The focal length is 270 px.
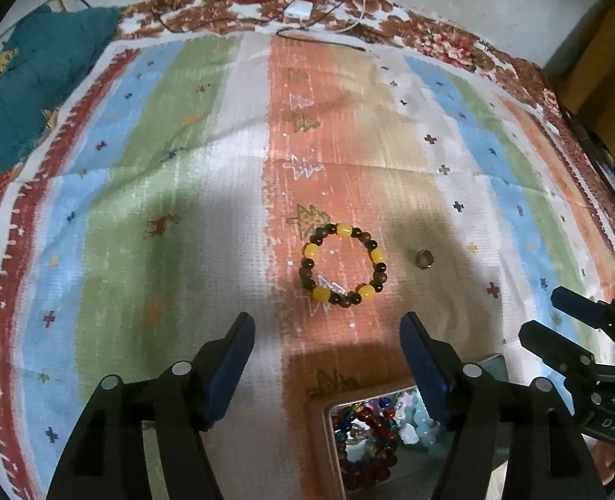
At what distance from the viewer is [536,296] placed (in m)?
0.252

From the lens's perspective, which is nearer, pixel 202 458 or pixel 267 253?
pixel 202 458

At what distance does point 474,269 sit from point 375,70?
411 millimetres

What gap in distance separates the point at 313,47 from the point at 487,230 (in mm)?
456

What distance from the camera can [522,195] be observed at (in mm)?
336

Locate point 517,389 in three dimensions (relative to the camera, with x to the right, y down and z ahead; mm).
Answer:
(69, 47, 59)

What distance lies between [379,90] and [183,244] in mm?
395

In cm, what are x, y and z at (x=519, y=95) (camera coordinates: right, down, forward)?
(74.9, -56.5, 60.9)

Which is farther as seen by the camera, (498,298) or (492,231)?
(492,231)

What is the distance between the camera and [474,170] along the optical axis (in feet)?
1.071

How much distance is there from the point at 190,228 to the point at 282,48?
0.399 metres

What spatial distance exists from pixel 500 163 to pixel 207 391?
0.498m

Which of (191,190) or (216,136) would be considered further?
(216,136)

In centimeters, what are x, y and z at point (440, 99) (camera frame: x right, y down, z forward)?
(25.7, -30.0, 41.8)

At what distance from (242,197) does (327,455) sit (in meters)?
0.224

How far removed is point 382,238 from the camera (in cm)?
25.4

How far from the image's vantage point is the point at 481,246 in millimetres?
271

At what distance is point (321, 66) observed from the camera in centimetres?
38.6

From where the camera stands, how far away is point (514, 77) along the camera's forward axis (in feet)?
2.011

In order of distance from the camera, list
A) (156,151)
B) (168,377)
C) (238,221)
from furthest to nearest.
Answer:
1. (156,151)
2. (238,221)
3. (168,377)

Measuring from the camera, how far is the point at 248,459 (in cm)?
14.7

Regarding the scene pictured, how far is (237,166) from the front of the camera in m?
0.265

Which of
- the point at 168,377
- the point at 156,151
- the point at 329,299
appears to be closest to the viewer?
the point at 168,377
